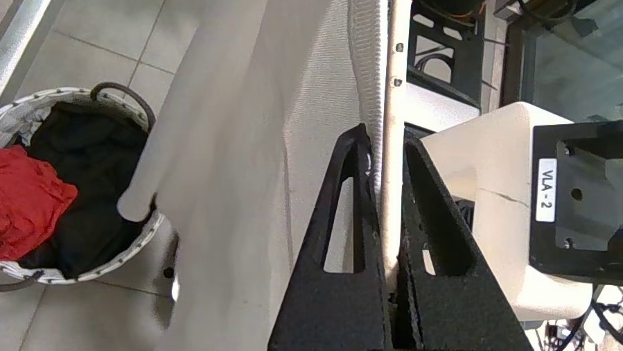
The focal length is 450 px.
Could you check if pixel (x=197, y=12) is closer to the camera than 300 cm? yes
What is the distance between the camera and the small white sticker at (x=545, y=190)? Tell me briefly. About 27.1 cm.
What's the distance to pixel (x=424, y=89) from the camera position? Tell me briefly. About 55.7 cm from the camera.
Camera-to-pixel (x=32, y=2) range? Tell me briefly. 102.5 cm.
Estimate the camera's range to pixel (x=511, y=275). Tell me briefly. 27.4 cm or so.
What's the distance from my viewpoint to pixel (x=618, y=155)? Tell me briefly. 27.4 cm.
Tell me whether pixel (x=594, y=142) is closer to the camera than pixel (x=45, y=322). yes
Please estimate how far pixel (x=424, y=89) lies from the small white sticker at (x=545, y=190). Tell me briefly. They're about 30.9 cm apart.
